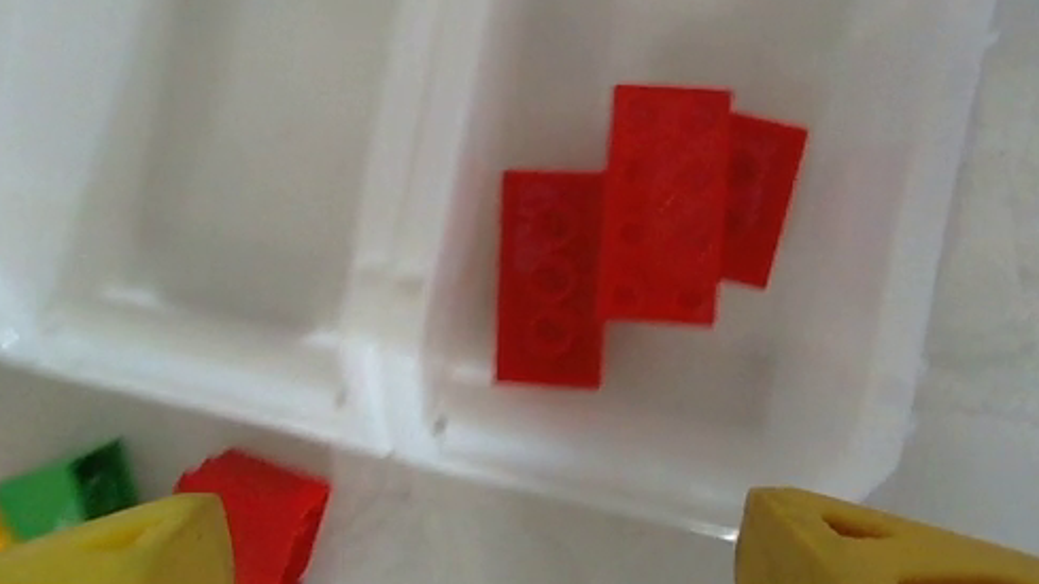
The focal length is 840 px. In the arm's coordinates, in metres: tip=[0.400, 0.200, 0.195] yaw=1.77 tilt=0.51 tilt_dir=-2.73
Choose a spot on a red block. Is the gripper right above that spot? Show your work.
Red block: pixel (551, 209)
Going straight down, the gripper lands at: (540, 361)
Error right in the picture ≈ 0.004 m
Error up in the picture ≈ 0.045 m
Picture right, in the arm's axes = (cos(yaw), sin(yaw)) = (cos(1.77), sin(1.77)) = (-0.198, 0.980)
Picture up, in the arm's axes = (-sin(yaw), cos(yaw)) = (-0.980, -0.198)
Move = error right × picture right + error up × picture up = 0.004 × (-0.198, 0.980) + 0.045 × (-0.980, -0.198) = (-0.045, -0.005) m
Goal = tip + move = (0.400, 0.200) + (-0.045, -0.005) = (0.355, 0.195) m
Length of the move = √((-0.045)² + (-0.005)²) = 0.045 m
Lined up (within 0.02 m)? 0.045 ≥ 0.02, so no
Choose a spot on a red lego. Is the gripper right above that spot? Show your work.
Red lego: pixel (670, 130)
Going straight down, the gripper lands at: (540, 361)
Error right in the picture ≈ 0.036 m
Error up in the picture ≈ 0.064 m
Picture right, in the arm's axes = (cos(yaw), sin(yaw)) = (cos(1.77), sin(1.77)) = (-0.198, 0.980)
Picture up, in the arm's axes = (-sin(yaw), cos(yaw)) = (-0.980, -0.198)
Move = error right × picture right + error up × picture up = 0.036 × (-0.198, 0.980) + 0.064 × (-0.980, -0.198) = (-0.070, 0.023) m
Goal = tip + move = (0.400, 0.200) + (-0.070, 0.023) = (0.330, 0.223) m
Length of the move = √((-0.070)² + 0.023²) = 0.074 m
Lined up (within 0.02 m)? 0.074 ≥ 0.02, so no
